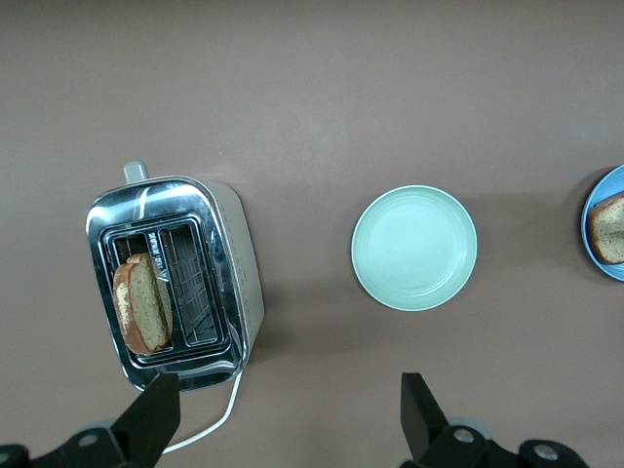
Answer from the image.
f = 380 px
### How far is the spot at 48,133 away from the toaster at 225,274 in mm? Answer in JSON.
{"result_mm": 404}

### How far apart are the spot at 245,347 and the mint-green plate at 413,250 in real space, point to point in mm? Answer in JSON.
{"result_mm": 312}

### The toaster at 225,274 further away than the mint-green plate at 413,250? Answer in JSON.
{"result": false}

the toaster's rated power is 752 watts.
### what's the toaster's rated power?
752 watts

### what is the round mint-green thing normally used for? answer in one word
serving

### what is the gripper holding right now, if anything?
nothing, it's empty

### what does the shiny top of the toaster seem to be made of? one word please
metal

